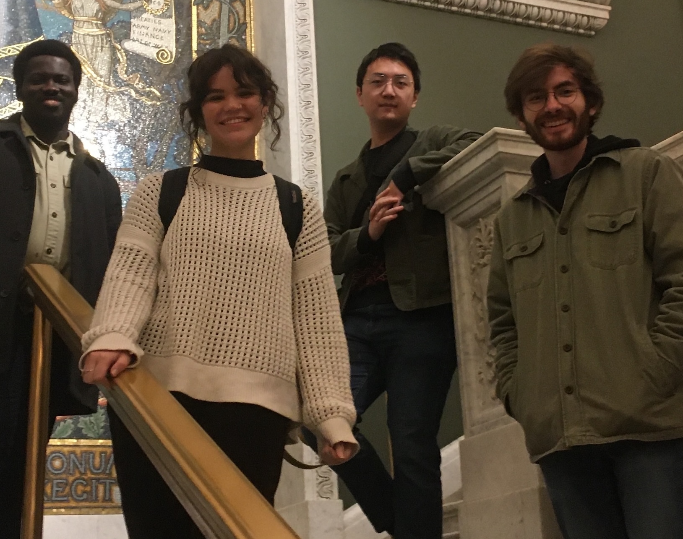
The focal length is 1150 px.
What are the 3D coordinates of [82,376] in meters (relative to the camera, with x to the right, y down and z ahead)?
(-0.47, 0.19, 2.15)

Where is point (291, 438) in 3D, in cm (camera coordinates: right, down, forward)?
(-9, 31, 214)

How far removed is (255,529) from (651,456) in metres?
0.81

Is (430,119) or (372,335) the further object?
(430,119)

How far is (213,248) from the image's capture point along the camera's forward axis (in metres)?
2.09

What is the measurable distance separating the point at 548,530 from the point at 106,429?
6.97 feet

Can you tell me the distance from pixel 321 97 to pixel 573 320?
272 centimetres

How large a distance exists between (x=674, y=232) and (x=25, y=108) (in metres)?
1.63

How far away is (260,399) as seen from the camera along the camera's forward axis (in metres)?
2.00

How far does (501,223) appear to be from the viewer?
2.34m

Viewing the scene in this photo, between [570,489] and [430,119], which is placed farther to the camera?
[430,119]

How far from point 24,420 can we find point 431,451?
0.91m

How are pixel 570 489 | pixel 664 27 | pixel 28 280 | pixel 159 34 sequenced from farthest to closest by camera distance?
pixel 664 27
pixel 159 34
pixel 28 280
pixel 570 489

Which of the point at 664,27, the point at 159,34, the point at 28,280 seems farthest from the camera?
the point at 664,27

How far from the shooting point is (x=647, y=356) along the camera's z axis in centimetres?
197

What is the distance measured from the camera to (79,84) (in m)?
3.23

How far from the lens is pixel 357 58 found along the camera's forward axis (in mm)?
4731

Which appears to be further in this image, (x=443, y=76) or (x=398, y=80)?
(x=443, y=76)

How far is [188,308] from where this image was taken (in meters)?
2.04

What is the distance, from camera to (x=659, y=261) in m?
2.08

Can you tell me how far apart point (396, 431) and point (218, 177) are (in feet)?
2.71

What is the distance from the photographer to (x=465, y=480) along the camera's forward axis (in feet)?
8.88

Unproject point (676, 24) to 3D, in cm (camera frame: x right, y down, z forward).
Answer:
(165, -121, 553)
